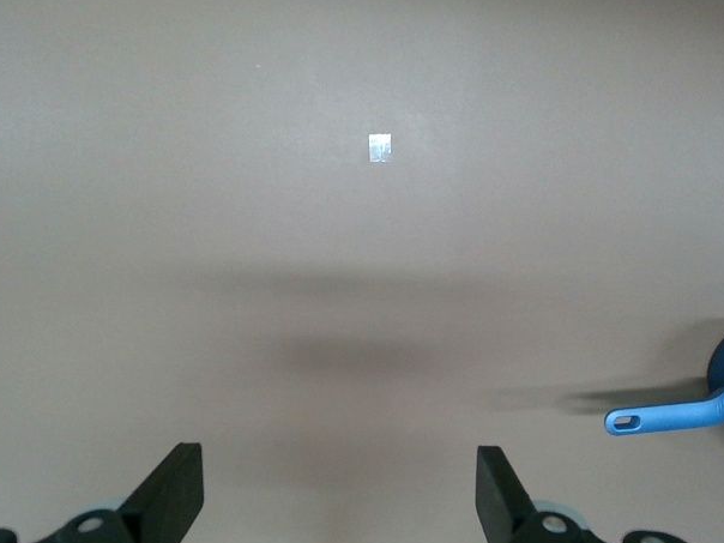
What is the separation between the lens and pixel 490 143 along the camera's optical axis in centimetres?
52.4

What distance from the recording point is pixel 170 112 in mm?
521

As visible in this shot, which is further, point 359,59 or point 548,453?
point 548,453

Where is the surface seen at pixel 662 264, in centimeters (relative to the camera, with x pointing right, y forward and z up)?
(35.9, 54.5, 0.9)

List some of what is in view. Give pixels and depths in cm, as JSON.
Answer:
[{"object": "handle", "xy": [673, 415], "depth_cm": 47.0}]

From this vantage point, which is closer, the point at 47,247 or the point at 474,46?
the point at 474,46

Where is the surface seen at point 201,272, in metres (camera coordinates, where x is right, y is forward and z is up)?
(-0.189, 0.551, -0.001)

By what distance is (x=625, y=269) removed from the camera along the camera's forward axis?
1.793 feet

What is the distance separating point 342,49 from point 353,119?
0.243 feet

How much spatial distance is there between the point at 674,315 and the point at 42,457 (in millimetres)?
812

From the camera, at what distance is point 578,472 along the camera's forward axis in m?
0.591

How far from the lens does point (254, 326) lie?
22.10 inches

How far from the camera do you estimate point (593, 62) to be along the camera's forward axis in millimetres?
508

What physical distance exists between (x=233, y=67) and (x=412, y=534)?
24.28 inches

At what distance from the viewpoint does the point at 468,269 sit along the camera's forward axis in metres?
0.548

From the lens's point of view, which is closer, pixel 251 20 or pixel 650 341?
pixel 251 20

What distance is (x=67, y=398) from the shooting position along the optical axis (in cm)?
57.9

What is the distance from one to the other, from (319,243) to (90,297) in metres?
0.283
